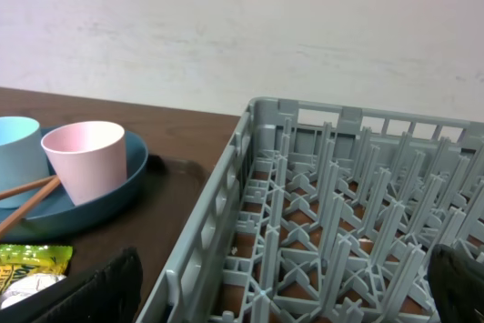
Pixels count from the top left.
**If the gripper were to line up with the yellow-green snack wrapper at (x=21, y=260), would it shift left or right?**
left

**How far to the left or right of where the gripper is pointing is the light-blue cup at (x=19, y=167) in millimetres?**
265 millimeters to the left

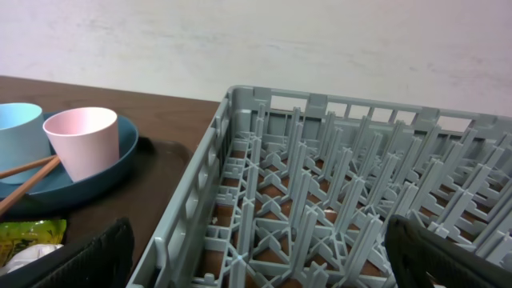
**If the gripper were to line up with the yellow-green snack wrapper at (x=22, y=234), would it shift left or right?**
left

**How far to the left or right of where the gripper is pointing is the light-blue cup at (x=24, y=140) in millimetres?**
263 millimeters to the left

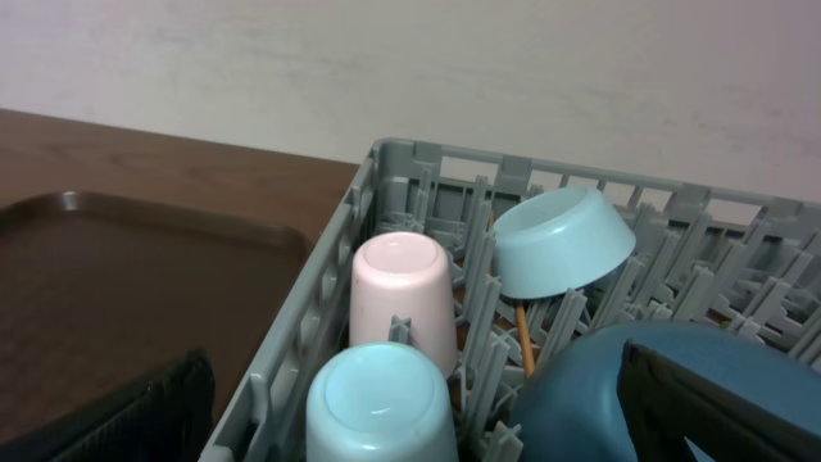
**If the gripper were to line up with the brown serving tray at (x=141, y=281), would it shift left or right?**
left

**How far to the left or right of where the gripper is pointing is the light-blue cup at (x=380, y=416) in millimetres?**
10 millimeters to the left

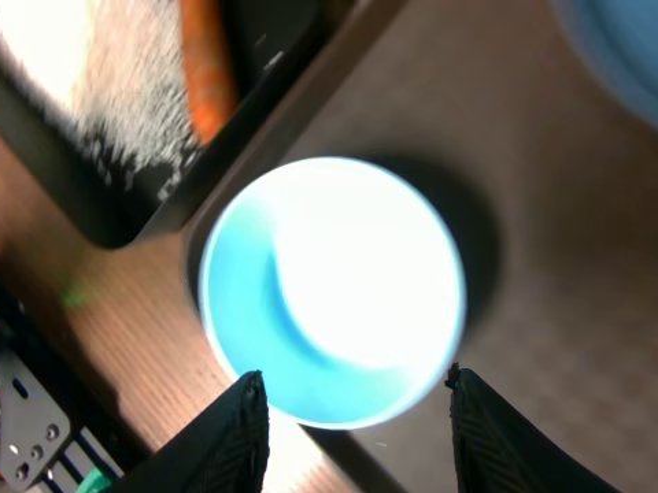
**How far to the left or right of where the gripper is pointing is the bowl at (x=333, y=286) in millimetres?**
9 millimeters to the left

